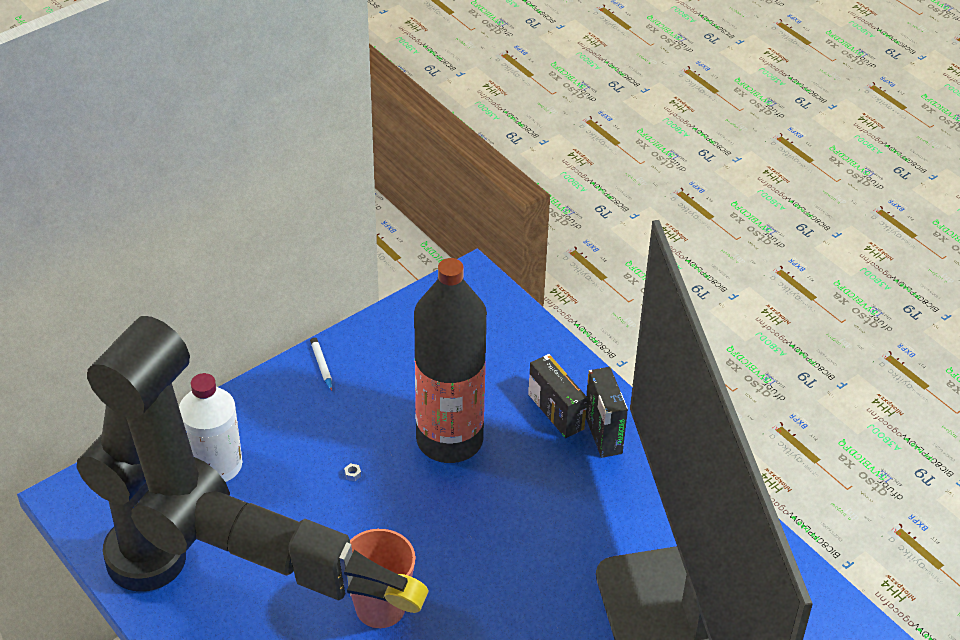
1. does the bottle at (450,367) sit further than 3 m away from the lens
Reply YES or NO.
NO
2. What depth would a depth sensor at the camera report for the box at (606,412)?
roughly 2.17 m
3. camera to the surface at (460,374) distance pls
roughly 2.10 m
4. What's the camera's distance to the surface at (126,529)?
roughly 2.02 m
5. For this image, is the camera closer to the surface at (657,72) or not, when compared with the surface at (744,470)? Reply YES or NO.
NO
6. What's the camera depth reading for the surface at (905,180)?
roughly 3.85 m
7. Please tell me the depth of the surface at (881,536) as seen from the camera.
roughly 3.17 m
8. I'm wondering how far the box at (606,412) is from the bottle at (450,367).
roughly 0.22 m
